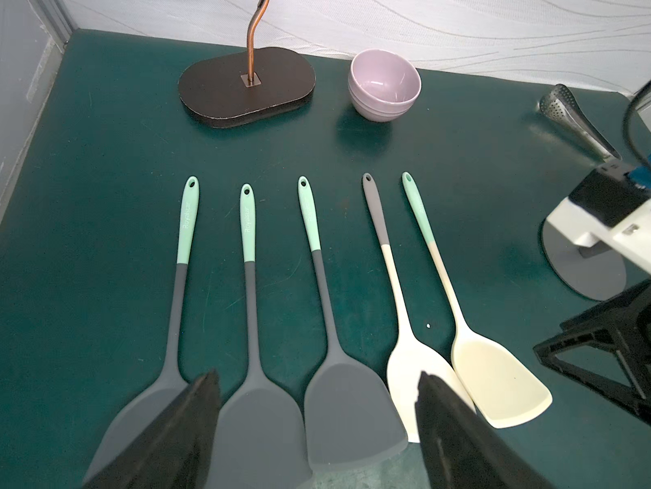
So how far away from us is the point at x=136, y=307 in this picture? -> about 293 millimeters
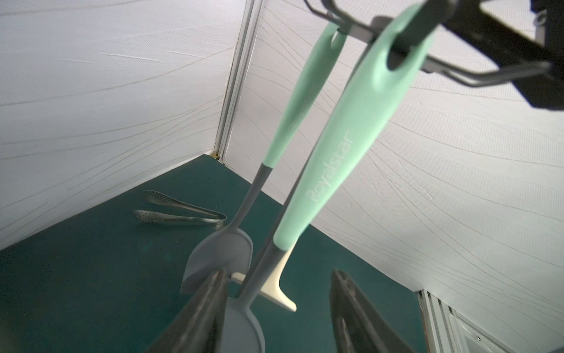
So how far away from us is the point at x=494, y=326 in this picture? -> about 499 millimeters
